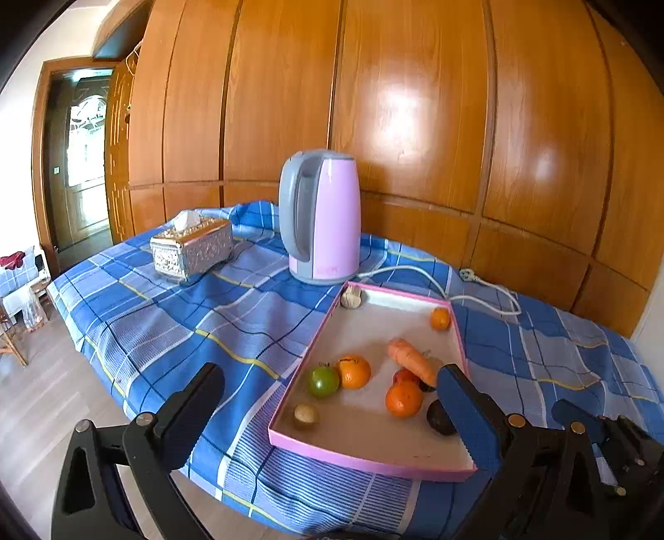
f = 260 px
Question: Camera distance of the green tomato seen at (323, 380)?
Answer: roughly 24.6 cm

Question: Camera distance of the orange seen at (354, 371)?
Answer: roughly 25.7 cm

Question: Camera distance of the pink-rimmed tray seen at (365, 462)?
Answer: roughly 16.6 cm

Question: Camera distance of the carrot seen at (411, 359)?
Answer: roughly 26.1 cm

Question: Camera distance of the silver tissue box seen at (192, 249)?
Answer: roughly 44.2 cm

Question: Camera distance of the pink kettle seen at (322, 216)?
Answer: roughly 41.8 cm

